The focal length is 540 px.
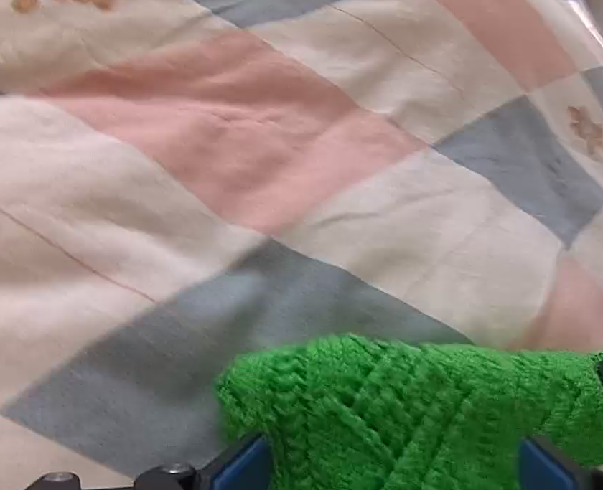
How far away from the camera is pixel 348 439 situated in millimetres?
158

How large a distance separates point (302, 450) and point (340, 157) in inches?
6.72

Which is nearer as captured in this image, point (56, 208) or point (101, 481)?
point (101, 481)

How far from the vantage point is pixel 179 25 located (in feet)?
0.87

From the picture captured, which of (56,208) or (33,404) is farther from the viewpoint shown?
(56,208)

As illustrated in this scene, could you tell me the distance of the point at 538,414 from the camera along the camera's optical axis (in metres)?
0.19

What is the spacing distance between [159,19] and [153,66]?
0.03m

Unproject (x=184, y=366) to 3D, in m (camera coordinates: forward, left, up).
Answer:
(0.181, 0.041, -0.041)

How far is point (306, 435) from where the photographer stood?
155mm

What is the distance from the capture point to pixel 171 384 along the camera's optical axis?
0.17 metres

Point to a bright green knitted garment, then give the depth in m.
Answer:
(429,430), 0.169 m

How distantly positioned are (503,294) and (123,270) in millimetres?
206

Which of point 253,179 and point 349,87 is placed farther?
point 349,87

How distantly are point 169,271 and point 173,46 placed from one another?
0.13 m

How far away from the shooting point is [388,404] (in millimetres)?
167

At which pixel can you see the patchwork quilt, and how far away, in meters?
(192, 143), 0.241 meters

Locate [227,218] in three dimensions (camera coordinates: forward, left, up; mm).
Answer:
(232, 32, 12)

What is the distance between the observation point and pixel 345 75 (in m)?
0.32

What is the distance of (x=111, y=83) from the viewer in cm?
22.9
